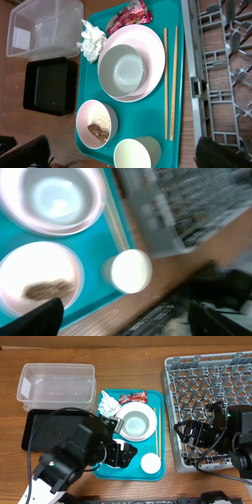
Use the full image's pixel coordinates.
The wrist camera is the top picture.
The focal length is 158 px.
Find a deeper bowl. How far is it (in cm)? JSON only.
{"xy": [121, 71], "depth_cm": 40.1}
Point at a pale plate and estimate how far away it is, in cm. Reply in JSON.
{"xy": [155, 53], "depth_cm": 34.7}
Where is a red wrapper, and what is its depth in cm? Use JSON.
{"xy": [131, 12], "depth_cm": 36.8}
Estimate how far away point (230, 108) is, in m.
0.271
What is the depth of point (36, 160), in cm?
8.2
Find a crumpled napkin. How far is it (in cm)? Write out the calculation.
Position in the image: (91, 39)
Opposite edges: (83, 53), (95, 26)
Size in the image = √((95 - 83)² + (53 - 26)²) = 30 px
Real size ≈ 8.5 cm
Distance from the camera = focal length · real size / size in the image = 158 · 8.5 / 30 = 44.8 cm
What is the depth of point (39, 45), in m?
0.655
